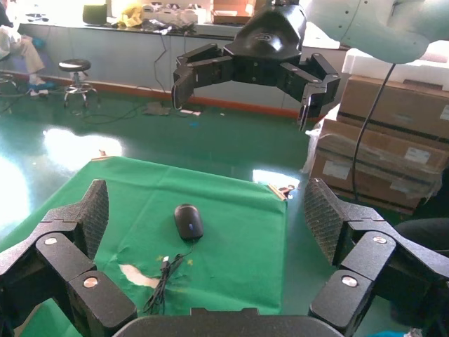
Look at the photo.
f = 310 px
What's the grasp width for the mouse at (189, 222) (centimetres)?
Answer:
Around 6 centimetres
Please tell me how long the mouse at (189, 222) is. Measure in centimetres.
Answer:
Around 9 centimetres
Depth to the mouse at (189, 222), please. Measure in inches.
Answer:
Around 26 inches
